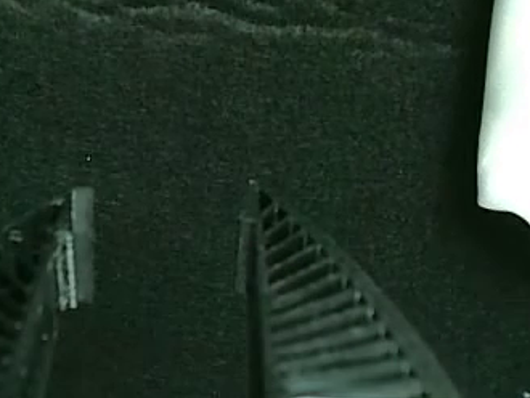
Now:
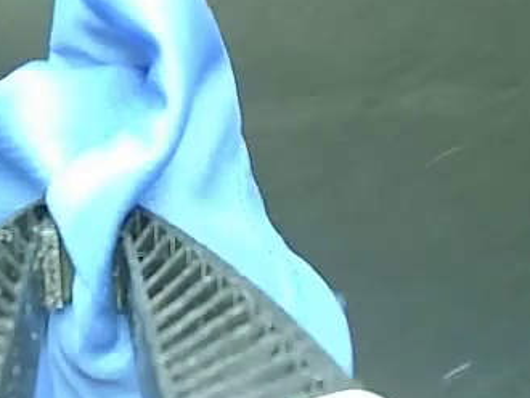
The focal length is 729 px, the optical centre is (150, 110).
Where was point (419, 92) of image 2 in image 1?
out of view
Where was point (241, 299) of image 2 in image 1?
on the gripper
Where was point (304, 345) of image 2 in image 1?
on the gripper
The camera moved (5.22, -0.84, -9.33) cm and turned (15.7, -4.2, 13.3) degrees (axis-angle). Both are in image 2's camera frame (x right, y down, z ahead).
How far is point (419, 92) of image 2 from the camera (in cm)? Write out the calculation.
Match in image 1: out of view, so can't triangulate
Depth: about 26.7 cm
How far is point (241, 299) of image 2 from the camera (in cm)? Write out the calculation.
Match in image 1: it moves with the camera, so can't triangulate
Depth: about 10.6 cm
